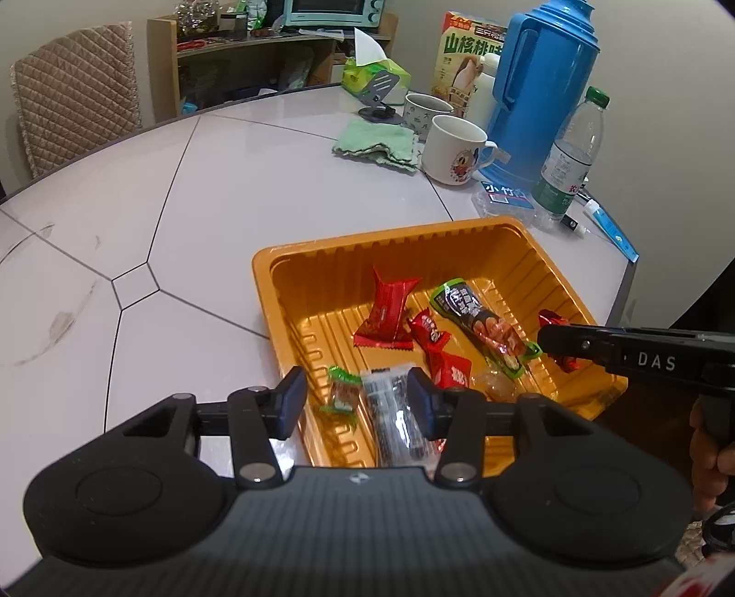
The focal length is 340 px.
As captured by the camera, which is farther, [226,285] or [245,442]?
[226,285]

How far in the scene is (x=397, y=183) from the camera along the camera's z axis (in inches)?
18.11

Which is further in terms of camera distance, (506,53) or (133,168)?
(133,168)

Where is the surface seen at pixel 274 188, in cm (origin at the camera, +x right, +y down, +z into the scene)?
(-10.8, -13.0, 41.4)

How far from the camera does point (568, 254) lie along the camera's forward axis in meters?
0.436

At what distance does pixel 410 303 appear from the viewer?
32.5 cm

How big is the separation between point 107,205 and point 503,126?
1.919 feet

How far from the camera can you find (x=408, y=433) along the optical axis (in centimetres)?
22.0

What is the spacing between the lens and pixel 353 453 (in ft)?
0.757

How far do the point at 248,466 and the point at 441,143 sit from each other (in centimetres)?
45.7

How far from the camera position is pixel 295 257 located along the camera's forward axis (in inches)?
10.13

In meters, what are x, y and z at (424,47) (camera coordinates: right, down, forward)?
(0.253, -0.937, 1.062)

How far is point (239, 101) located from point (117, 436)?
0.693 m

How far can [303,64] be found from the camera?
43.63 inches

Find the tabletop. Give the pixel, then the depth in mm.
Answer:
[229, 183], 408 mm

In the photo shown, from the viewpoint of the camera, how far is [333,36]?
0.962 metres

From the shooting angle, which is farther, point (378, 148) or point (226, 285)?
point (378, 148)

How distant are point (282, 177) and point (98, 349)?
307 millimetres

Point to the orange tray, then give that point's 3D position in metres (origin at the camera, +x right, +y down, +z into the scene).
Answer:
(321, 248), at (-0.029, -0.033, 0.263)
